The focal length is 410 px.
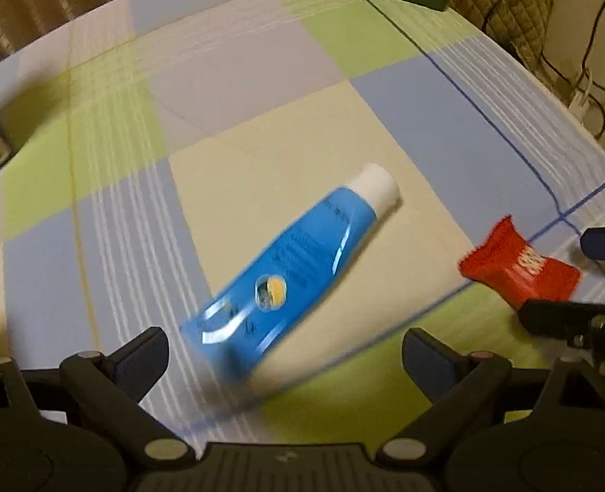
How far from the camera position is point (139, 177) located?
0.26 m

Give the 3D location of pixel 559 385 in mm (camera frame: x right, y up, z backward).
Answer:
(58, -31, -74)

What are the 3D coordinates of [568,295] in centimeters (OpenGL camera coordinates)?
(15.1, -2.9, -19.4)

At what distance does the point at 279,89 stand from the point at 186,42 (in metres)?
0.12

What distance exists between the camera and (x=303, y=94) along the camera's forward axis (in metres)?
0.29

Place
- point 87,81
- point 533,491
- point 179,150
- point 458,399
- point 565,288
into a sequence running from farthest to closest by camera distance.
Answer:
point 87,81 > point 179,150 > point 565,288 > point 458,399 > point 533,491

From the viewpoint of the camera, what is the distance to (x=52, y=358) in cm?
20.9

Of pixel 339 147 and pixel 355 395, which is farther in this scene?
pixel 339 147

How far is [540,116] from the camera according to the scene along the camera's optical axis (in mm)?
269

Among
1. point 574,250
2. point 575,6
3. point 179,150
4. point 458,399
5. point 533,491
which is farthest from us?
point 575,6

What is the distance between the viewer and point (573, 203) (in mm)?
235

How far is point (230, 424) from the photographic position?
0.19 metres

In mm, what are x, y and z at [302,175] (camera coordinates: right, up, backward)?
(0, 45, -255)

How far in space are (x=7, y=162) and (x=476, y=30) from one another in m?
0.44

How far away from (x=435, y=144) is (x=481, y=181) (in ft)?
0.13

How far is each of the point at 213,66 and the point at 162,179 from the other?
117 mm

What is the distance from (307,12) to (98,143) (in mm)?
222

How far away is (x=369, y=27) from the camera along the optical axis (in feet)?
1.06

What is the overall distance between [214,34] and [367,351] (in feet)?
0.98

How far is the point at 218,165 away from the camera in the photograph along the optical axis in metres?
0.26

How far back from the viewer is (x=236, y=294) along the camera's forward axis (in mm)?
217

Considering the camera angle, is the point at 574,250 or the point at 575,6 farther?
the point at 575,6

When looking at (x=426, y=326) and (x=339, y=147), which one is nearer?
(x=426, y=326)
